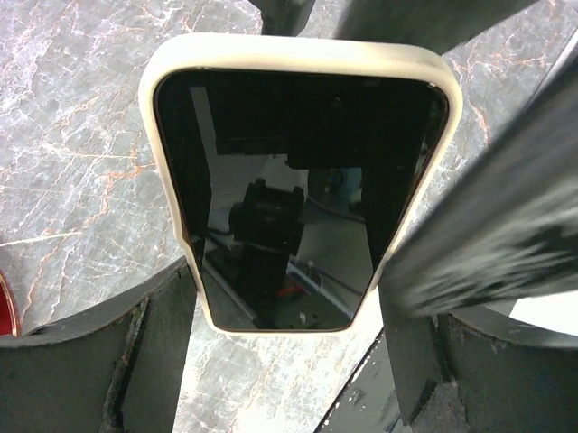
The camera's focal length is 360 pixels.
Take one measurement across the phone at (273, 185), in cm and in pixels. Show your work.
Real size ≈ 7.5 cm
Endpoints: (162, 180), (422, 193)
Size in pixels = √((422 − 162)² + (193 − 180)²) = 260 px
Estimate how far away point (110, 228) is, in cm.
33.3
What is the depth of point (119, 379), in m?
0.077
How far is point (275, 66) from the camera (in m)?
0.075
